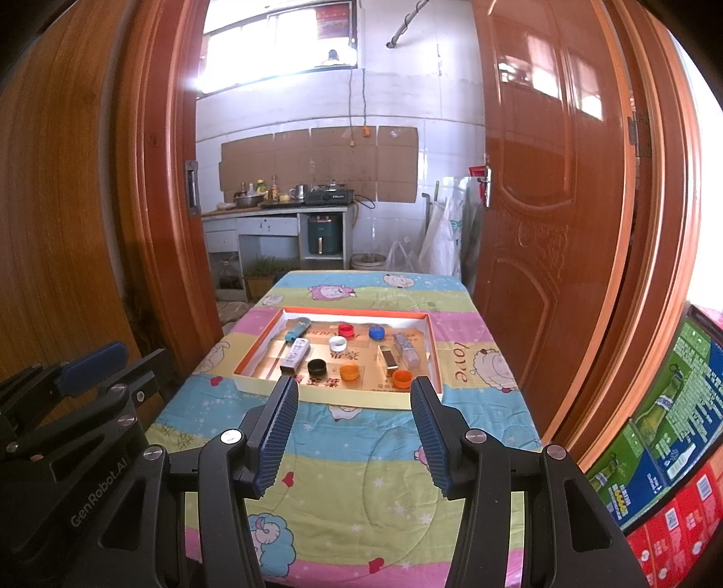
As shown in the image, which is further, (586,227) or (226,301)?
(226,301)

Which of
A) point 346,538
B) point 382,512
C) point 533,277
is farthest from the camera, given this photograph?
point 533,277

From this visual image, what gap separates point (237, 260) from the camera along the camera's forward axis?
2091 mm

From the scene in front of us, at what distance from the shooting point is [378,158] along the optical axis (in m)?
2.043

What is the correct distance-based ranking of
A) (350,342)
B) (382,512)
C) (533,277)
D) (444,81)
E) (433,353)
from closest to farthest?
1. (382,512)
2. (433,353)
3. (350,342)
4. (533,277)
5. (444,81)

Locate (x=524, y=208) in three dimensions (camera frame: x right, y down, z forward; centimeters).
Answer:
(55.2, -33.3, 75.4)

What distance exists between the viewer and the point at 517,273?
0.839m

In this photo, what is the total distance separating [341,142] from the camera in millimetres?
2007

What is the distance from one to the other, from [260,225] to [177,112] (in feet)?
5.404

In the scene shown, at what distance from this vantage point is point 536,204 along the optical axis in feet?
2.199

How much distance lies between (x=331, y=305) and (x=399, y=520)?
49.5 cm

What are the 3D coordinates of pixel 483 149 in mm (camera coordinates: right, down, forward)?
(1071, -1349, 1894)

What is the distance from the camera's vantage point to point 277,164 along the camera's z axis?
6.976ft

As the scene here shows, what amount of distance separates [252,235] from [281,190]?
502 mm

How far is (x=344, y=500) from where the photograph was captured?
238 millimetres

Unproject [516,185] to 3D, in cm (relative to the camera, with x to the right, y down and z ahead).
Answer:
(55.7, -43.2, 78.8)

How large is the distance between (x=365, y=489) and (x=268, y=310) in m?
0.463

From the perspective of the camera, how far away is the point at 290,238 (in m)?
2.129

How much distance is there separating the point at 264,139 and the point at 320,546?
264.3cm

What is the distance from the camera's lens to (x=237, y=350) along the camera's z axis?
47.2 centimetres

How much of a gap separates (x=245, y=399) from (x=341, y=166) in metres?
2.172

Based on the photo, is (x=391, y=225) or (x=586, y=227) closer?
(x=586, y=227)
